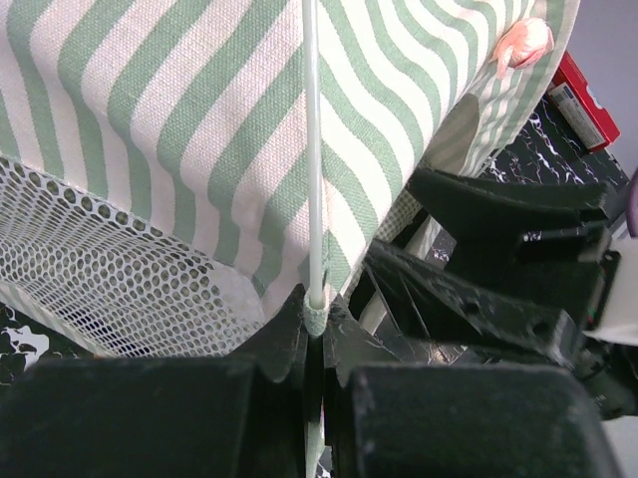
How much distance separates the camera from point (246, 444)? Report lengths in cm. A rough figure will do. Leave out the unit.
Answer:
4
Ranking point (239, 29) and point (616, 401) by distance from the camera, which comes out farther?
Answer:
point (616, 401)
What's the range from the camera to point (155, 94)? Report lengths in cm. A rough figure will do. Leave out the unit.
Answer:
11
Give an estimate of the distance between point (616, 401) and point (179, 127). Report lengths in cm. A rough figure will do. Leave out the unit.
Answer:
29
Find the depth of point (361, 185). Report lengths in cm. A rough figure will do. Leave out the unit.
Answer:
11
